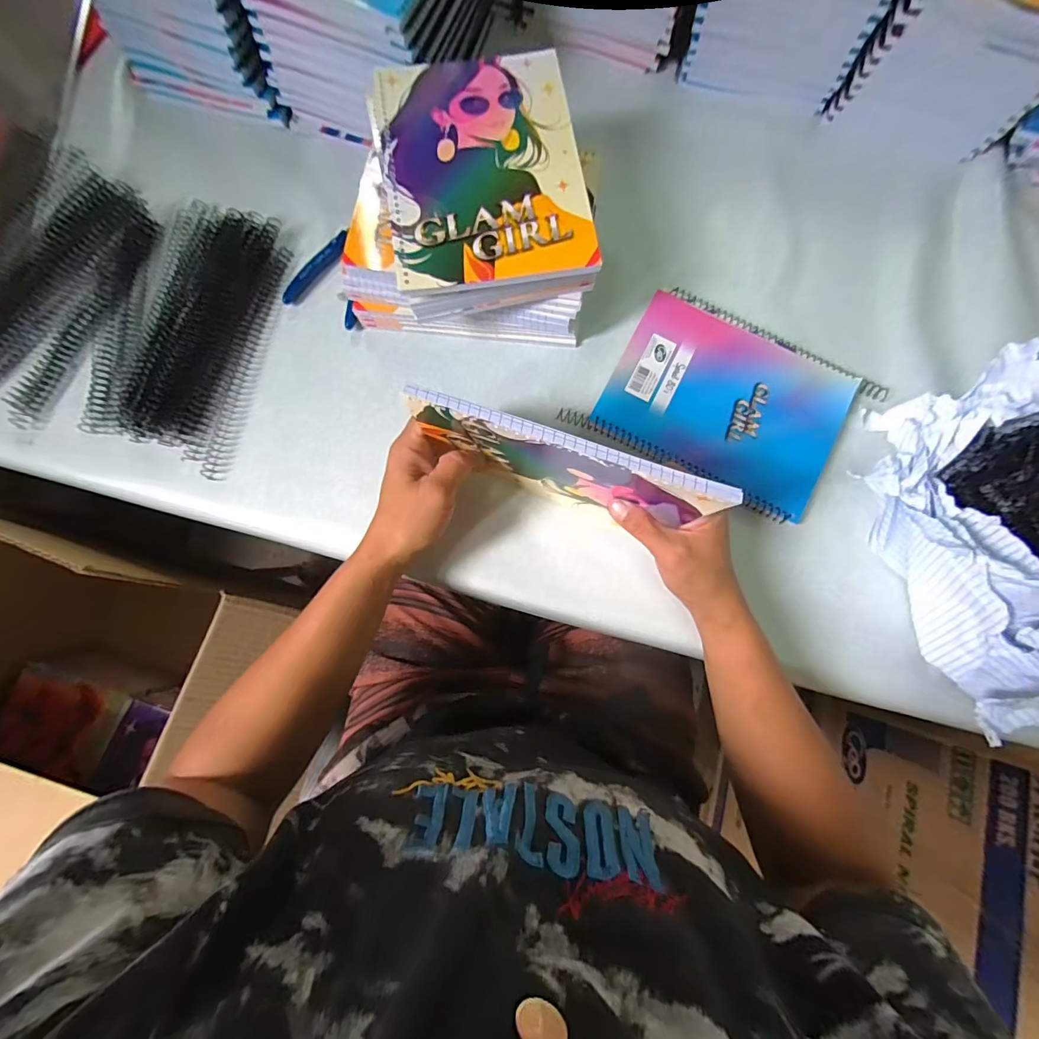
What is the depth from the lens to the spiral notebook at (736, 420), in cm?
40.1
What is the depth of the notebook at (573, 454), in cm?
30.9
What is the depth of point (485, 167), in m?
0.336
